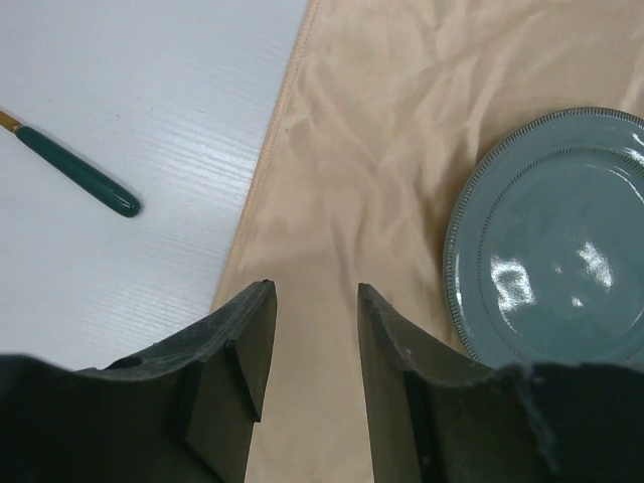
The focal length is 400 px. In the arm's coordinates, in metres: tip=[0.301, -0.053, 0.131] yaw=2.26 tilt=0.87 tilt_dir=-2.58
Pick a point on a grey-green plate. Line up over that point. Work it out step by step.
Grey-green plate: at (544, 261)
Where the gripper would land: (294, 264)
Gap right in the image ≈ 0.183 m
Gap up in the image ≈ 0.002 m
Image right, in the arm's axes = (cos(yaw), sin(yaw)) = (cos(2.26), sin(2.26)) = (-0.636, 0.772)
Image up, in the arm's axes = (-sin(yaw), cos(yaw)) = (-0.772, -0.636)
Move = gap right × image right + gap up × image up = 0.183 × (-0.636, 0.772) + 0.002 × (-0.772, -0.636) = (-0.118, 0.140) m
Goal = tip + move = (0.301, -0.053) + (-0.118, 0.140) = (0.183, 0.087) m
Length of the move = √((-0.118)² + 0.140²) = 0.183 m
Lined up before moving (within 0.02 m)? 0.183 ≥ 0.02, so no
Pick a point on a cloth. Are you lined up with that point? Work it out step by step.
Cloth: at (400, 90)
Where the gripper would land: (294, 264)
Gap right in the image ≈ 0.073 m
Gap up in the image ≈ 0.121 m
Image right, in the arm's axes = (cos(yaw), sin(yaw)) = (cos(2.26), sin(2.26)) = (-0.636, 0.772)
Image up, in the arm's axes = (-sin(yaw), cos(yaw)) = (-0.772, -0.636)
Move = gap right × image right + gap up × image up = 0.073 × (-0.636, 0.772) + 0.121 × (-0.772, -0.636) = (-0.140, -0.021) m
Goal = tip + move = (0.301, -0.053) + (-0.140, -0.021) = (0.161, -0.074) m
Length of the move = √((-0.140)² + (-0.021)²) = 0.142 m
Lined up (within 0.02 m)? 0.142 ≥ 0.02, so no
